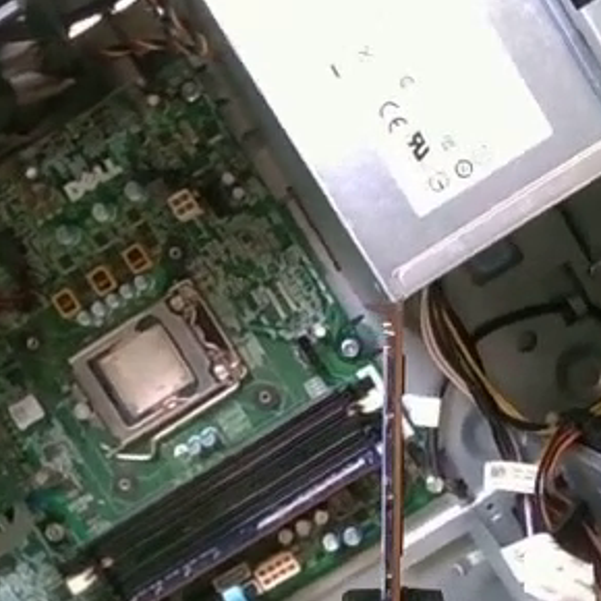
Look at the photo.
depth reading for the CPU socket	36.1 centimeters
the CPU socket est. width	6.6 centimeters
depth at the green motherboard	36.2 centimeters
